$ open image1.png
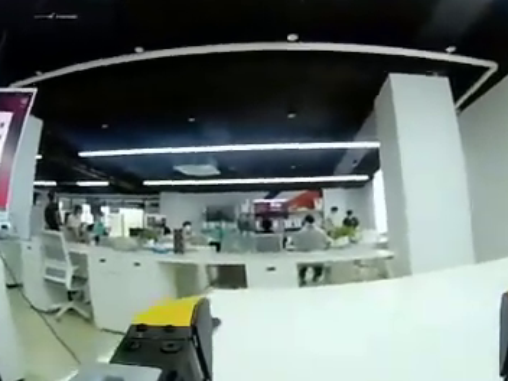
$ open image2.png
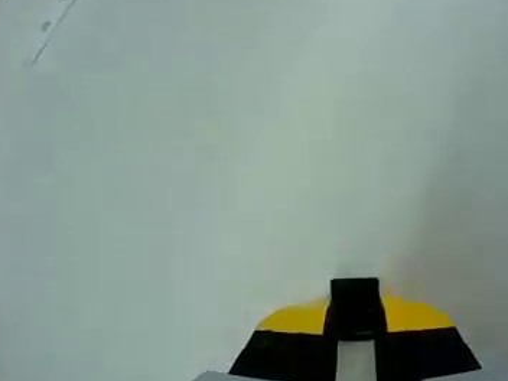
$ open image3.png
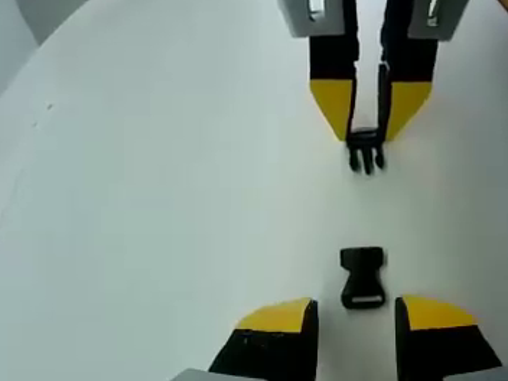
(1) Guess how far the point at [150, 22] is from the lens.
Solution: 0.40 m
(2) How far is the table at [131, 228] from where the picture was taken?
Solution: 0.19 m
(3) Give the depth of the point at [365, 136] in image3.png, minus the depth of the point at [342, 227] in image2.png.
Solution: 0.03 m
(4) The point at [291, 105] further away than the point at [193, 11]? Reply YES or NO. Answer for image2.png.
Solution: NO
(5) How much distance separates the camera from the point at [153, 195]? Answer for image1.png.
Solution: 5.67 m
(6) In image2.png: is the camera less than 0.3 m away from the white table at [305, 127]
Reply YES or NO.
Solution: YES
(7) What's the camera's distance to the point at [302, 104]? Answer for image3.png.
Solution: 0.20 m
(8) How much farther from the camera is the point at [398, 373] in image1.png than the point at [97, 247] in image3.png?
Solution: 0.10 m
